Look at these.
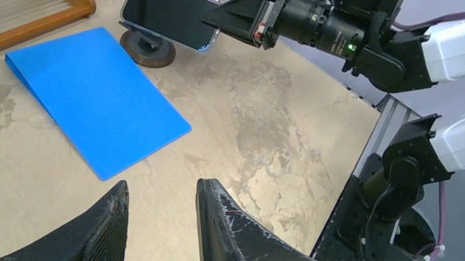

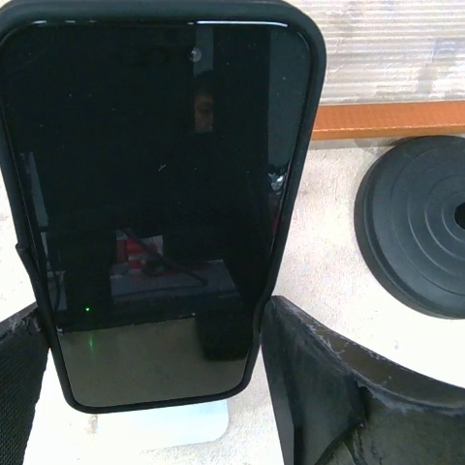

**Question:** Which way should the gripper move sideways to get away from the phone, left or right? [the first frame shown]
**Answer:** right

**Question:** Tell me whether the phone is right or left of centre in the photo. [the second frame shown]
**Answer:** left

